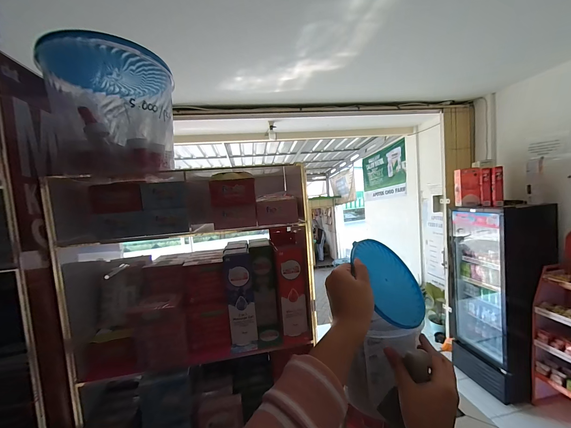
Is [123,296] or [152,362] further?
[123,296]

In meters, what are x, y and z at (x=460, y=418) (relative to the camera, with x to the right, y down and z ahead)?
(0.280, 0.327, 0.385)

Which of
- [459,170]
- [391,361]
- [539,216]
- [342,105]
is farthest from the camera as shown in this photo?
[342,105]

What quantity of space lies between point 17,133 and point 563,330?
9.664 ft

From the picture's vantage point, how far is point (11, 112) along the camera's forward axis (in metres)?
0.289

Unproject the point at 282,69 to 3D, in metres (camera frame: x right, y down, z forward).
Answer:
(-0.023, -1.092, 1.814)

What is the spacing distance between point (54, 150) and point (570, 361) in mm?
2962

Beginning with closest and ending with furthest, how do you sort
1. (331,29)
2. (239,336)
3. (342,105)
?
(239,336)
(331,29)
(342,105)

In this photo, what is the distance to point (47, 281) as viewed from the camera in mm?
311

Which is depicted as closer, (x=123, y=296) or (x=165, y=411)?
(x=165, y=411)

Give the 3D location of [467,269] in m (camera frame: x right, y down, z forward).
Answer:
(1.714, 0.522, 2.270)

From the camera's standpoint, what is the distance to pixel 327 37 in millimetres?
1531

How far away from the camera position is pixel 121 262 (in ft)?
1.377

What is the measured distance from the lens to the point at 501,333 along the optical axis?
2040mm

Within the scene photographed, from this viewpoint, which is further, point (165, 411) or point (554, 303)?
point (554, 303)

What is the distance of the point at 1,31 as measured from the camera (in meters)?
0.332

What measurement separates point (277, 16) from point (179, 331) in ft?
5.643

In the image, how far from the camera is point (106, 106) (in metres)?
0.300

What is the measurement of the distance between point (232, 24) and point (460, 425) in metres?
1.853

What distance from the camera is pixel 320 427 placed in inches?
10.03

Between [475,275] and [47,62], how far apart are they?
287.6cm

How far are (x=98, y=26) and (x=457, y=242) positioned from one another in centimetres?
286.3

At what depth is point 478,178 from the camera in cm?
213.0
